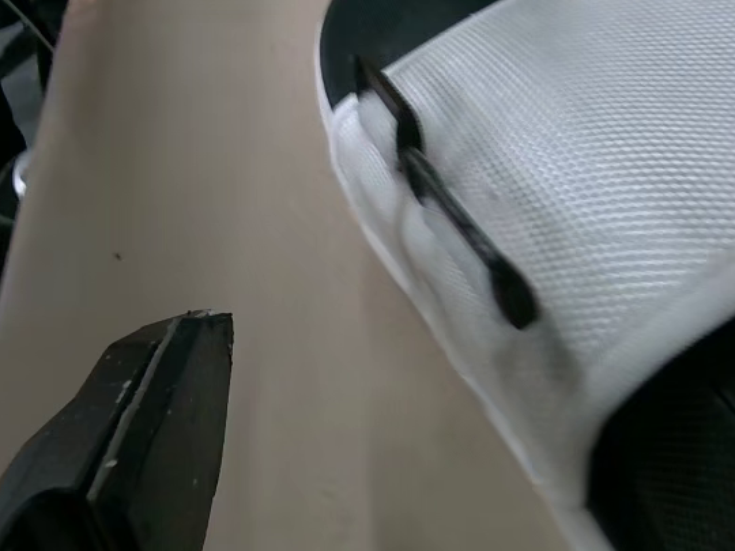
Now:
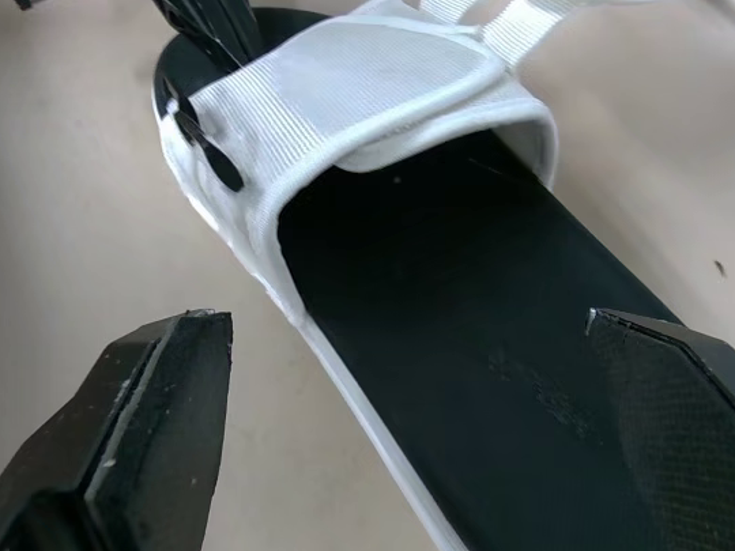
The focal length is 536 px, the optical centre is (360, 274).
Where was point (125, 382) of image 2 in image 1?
on the gripper
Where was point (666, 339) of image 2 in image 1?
on the gripper
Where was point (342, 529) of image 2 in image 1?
out of view
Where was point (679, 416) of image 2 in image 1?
on the gripper
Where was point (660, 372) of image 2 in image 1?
on the gripper
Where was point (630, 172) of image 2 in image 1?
out of view
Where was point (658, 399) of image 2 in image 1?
on the gripper
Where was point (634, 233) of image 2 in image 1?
out of view
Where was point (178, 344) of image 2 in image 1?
on the gripper
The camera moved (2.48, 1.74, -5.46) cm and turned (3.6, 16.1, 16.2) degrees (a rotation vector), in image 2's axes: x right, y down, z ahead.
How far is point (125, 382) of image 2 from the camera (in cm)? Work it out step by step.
In image 1: it moves with the camera, so can't triangulate
Estimated depth ≈ 6.7 cm
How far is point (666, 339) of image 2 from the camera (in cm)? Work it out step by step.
In image 1: it moves with the camera, so can't triangulate
Estimated depth ≈ 7.8 cm
